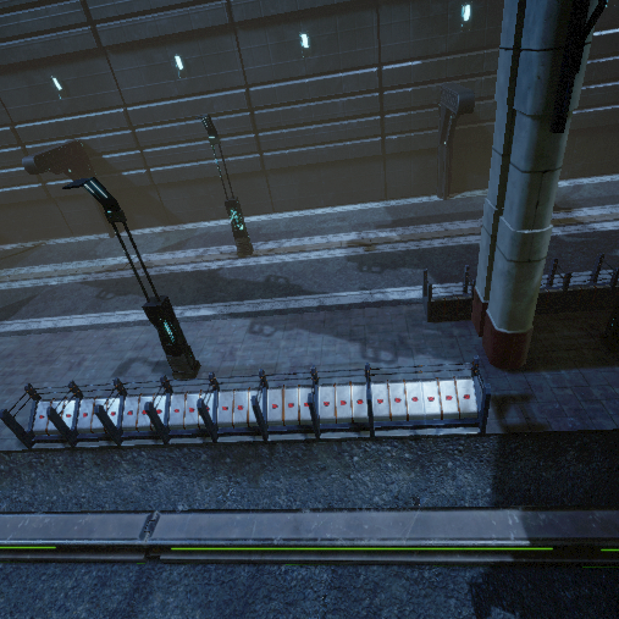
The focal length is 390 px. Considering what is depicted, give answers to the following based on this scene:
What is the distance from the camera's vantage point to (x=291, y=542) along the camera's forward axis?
726 centimetres

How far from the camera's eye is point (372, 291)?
13.3 metres

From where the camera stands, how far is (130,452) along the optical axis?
371 inches

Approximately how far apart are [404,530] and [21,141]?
80.4 ft

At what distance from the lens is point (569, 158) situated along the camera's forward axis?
725 inches

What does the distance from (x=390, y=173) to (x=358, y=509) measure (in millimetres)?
16399

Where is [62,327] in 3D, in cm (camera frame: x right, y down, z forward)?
(-901, 69, 1455)

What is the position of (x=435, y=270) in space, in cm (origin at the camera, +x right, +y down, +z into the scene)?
(450, -138, 1382)

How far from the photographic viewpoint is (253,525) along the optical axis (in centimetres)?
765

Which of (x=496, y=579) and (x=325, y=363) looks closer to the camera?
(x=496, y=579)

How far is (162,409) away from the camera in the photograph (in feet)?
31.0

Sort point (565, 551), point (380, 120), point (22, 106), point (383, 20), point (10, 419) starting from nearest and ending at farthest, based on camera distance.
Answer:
1. point (565, 551)
2. point (10, 419)
3. point (383, 20)
4. point (380, 120)
5. point (22, 106)

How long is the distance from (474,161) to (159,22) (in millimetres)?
15291

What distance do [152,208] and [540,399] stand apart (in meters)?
20.6

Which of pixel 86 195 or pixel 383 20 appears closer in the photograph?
pixel 383 20

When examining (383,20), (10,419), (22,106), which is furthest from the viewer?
(22,106)

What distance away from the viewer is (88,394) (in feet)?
36.7

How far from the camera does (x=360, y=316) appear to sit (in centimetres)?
1221

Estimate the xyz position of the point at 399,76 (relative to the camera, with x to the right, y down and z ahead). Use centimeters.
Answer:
(395, -1012, 1703)

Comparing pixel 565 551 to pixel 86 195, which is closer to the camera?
pixel 565 551

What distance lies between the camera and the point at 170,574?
7853 millimetres

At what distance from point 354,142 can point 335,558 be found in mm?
17149

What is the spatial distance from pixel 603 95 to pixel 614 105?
0.75 m
